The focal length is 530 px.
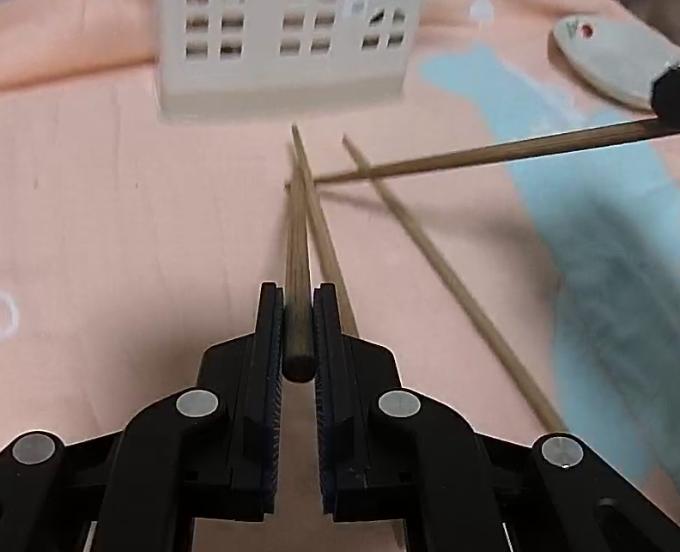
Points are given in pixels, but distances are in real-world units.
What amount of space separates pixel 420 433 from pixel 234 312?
180mm

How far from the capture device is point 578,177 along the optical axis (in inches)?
14.48

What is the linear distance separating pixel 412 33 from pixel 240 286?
0.23 meters

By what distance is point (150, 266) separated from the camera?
25.5 cm

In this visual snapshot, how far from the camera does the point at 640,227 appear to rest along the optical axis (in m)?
0.34

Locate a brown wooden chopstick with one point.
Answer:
(297, 245)

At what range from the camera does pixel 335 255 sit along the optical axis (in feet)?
0.92

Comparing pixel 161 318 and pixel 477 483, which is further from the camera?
pixel 161 318

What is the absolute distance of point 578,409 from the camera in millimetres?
240

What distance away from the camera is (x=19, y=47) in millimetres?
314

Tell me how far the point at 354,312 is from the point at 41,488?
20.6cm

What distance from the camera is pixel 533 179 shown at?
1.170 feet

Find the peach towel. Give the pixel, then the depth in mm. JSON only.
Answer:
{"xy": [88, 178], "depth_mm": 285}

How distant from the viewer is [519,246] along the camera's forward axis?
30.9cm

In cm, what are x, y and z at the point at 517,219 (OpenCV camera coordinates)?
(11.4, -3.3, 32.5)

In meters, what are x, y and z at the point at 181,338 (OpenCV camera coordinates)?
(-0.071, 0.030, 0.233)

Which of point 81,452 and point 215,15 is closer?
point 81,452

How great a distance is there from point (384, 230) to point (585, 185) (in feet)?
0.57

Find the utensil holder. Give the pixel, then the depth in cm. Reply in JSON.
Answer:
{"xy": [286, 15], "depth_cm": 30.1}

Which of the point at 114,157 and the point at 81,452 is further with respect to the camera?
the point at 114,157
